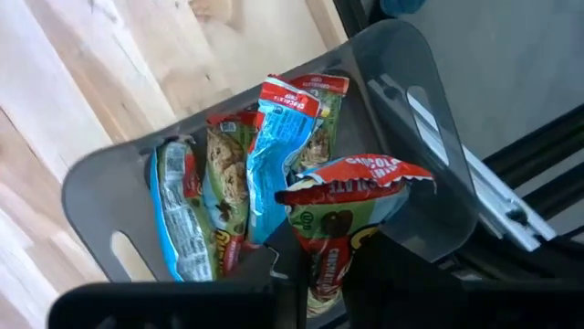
Q: Distance of the red-and-green granola bar near 339,215 from the lens? Roughly is fine.
A: Roughly 70 millimeters.
Q: How far back from the lens is pixel 207,89? Roughly is fine.
A: Roughly 210 millimeters.
Q: How far off is pixel 207,89 from the red-and-green granola bar near 339,215? Roughly is fine.
A: Roughly 171 millimeters.
Q: Please estimate how far pixel 287,171 lies from pixel 50,277. Roughly is fine.
A: Roughly 185 millimeters.
Q: camera to pixel 146,47 distance pls
Roughly is fine.
A: Roughly 198 millimeters.
Q: Which lies at a shorter distance from the camera: pixel 300,116 or pixel 50,277?
A: Pixel 300,116.
